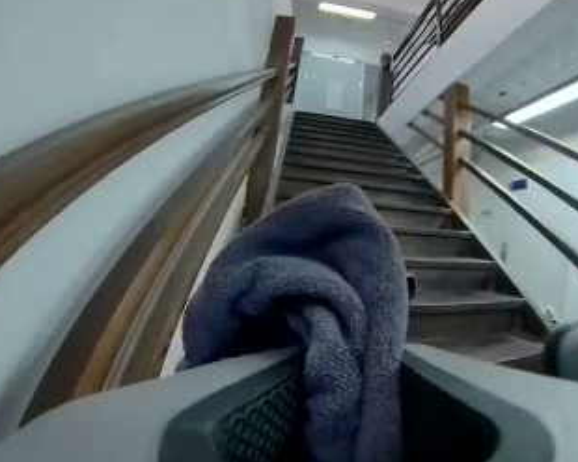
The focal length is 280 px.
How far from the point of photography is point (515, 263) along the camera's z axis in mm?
2372

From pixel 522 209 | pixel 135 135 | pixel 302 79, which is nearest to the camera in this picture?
pixel 135 135

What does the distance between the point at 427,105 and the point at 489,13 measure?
0.981 metres

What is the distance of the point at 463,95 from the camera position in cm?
168.6

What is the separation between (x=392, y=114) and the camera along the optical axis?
2.997m

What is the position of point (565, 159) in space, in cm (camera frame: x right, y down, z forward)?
(248.2, -63.7, 172.2)

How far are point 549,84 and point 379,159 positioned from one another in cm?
173.5

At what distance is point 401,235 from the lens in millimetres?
1427

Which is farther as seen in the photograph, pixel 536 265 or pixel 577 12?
pixel 536 265

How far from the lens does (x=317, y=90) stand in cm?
539.1

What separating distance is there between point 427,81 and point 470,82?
1.698 feet

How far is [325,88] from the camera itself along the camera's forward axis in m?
5.391

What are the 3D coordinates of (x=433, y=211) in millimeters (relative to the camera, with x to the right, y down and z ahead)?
(926, -120, 1649)

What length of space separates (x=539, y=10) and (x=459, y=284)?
153.8 centimetres

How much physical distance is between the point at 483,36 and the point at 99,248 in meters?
2.180

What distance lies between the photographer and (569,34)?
987mm

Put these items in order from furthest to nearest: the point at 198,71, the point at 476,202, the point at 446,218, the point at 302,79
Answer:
the point at 302,79 > the point at 476,202 > the point at 446,218 > the point at 198,71

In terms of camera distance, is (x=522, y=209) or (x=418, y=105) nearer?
(x=522, y=209)

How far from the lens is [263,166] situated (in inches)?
67.49

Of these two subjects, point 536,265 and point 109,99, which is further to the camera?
point 536,265

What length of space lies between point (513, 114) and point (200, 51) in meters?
2.403

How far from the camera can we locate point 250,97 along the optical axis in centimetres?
147.2

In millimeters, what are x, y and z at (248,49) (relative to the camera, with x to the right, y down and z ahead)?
(-220, -833, 1183)
